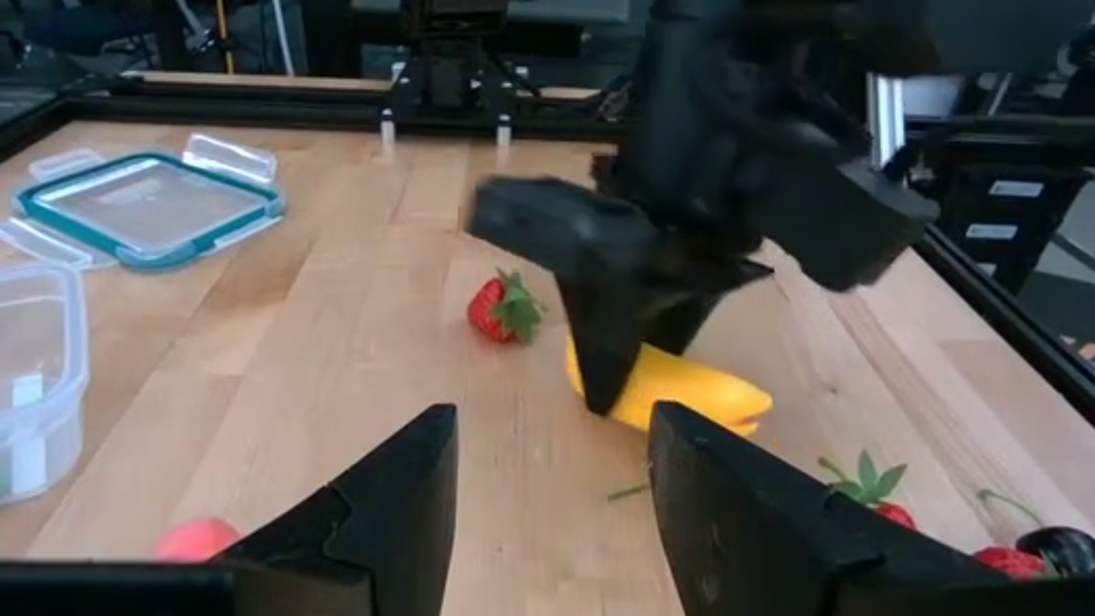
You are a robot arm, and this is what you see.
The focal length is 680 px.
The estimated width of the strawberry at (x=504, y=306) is 4 cm.
